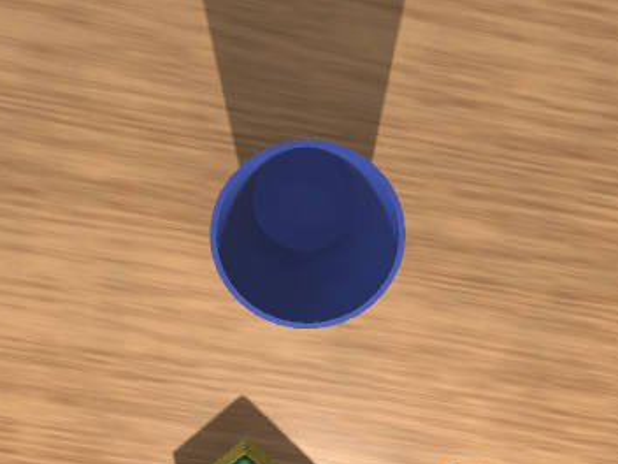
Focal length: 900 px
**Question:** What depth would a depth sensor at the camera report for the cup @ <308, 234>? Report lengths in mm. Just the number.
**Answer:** 495

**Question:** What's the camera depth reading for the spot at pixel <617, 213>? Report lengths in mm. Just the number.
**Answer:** 499

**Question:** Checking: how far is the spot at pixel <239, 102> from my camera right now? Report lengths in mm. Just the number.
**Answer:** 480

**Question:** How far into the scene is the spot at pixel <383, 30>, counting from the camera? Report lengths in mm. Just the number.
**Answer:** 471

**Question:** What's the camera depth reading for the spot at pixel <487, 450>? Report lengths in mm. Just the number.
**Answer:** 538

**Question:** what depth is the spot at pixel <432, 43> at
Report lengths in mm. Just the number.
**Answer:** 473

